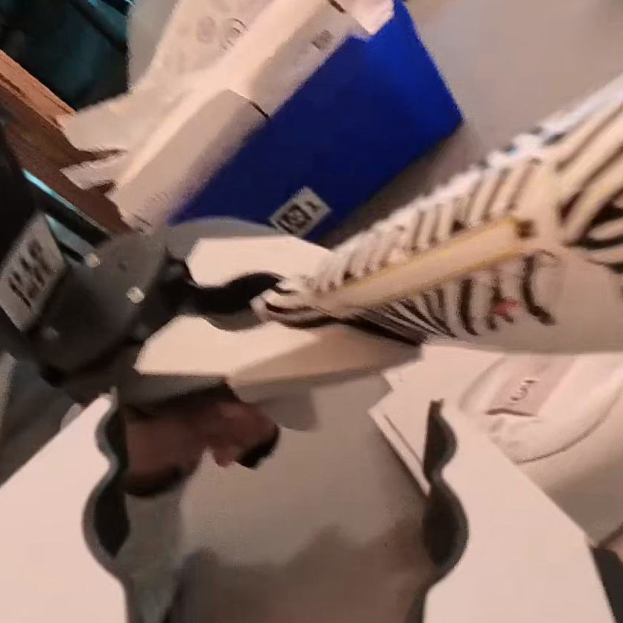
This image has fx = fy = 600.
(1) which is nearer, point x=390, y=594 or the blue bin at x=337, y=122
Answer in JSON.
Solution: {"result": "point x=390, y=594"}
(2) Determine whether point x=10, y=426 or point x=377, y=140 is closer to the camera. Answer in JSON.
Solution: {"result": "point x=377, y=140"}
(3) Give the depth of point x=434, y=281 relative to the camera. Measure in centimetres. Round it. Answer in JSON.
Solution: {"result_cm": 16}
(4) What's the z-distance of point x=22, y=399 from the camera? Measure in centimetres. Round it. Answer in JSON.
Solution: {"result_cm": 328}
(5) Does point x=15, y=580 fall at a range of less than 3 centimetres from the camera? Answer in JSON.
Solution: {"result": false}
